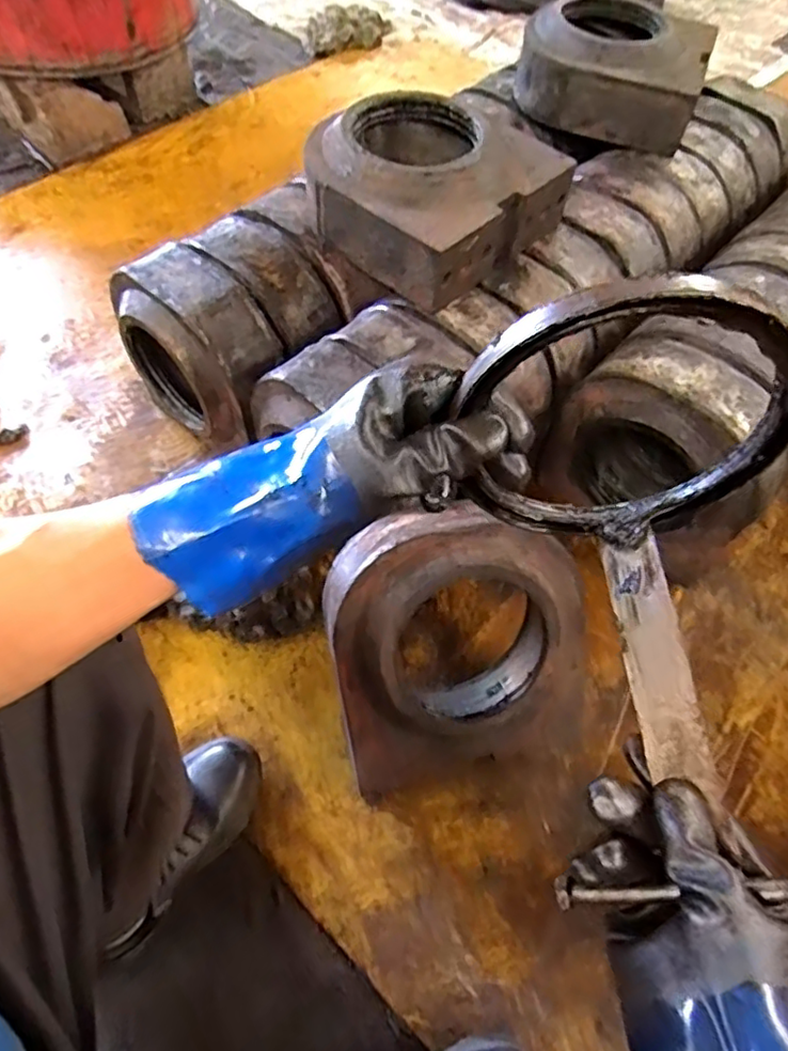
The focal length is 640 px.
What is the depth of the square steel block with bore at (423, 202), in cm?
91.2
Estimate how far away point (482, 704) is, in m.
0.705
